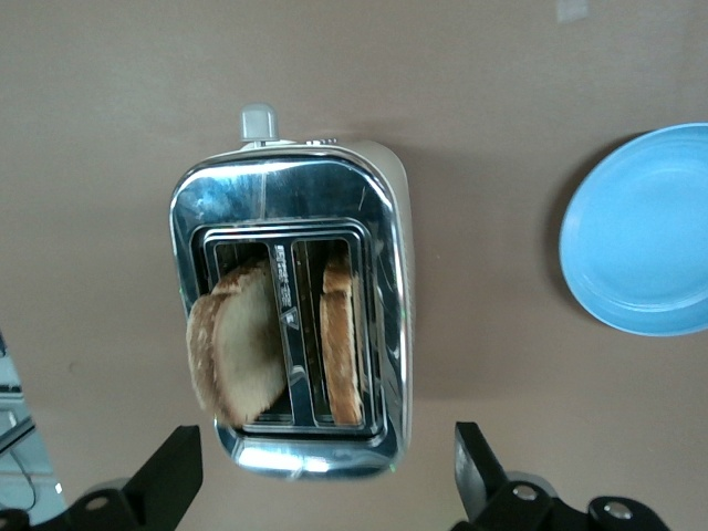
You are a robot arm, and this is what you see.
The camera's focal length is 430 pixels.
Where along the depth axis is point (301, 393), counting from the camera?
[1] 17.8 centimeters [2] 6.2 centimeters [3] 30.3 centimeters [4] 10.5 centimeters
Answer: [3]
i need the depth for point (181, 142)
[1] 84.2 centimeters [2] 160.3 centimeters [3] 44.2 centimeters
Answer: [3]
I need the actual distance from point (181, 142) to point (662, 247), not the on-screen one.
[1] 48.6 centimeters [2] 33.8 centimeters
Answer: [1]
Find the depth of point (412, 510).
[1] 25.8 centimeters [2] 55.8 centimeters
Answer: [2]
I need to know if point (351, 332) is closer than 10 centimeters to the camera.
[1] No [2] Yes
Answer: [1]
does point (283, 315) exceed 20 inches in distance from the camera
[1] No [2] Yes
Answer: [1]
